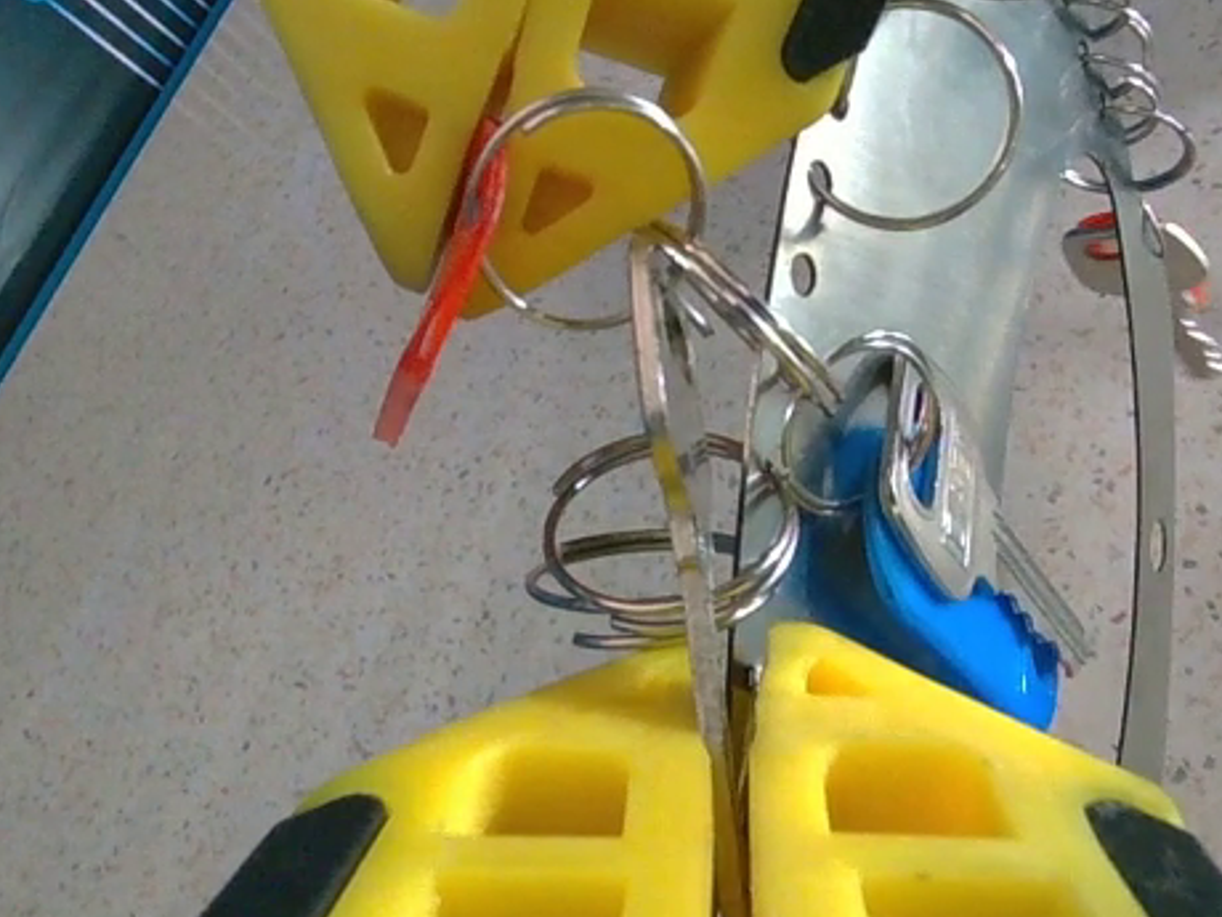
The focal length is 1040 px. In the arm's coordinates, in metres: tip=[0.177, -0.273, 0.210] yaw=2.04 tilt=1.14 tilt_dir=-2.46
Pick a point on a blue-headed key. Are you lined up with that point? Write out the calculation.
Blue-headed key: pixel (944, 641)
Where the gripper would land if lowered straight down: (1083, 906)
Gap right in the picture ~ 0.017 m (measured parallel to the ground, though from here the point appears left of the landing spot)
Gap up in the picture ~ 0.006 m
Picture right, in the arm's axes = (cos(yaw), sin(yaw)) = (cos(2.04), sin(2.04)) = (-0.452, 0.892)
Picture up, in the arm's axes = (-sin(yaw), cos(yaw)) = (-0.892, -0.452)
Move = gap right * picture right + gap up * picture up = 0.017 * (-0.452, 0.892) + 0.006 * (-0.892, -0.452) = (-0.013, 0.012) m
New position = tip + move = (0.177, -0.273) + (-0.013, 0.012) = (0.164, -0.261) m
Distance to move = sqrt((-0.013)**2 + 0.012**2) = 0.018 m
Lined up (within 0.02 m)? 0.018 < 0.02, so yes
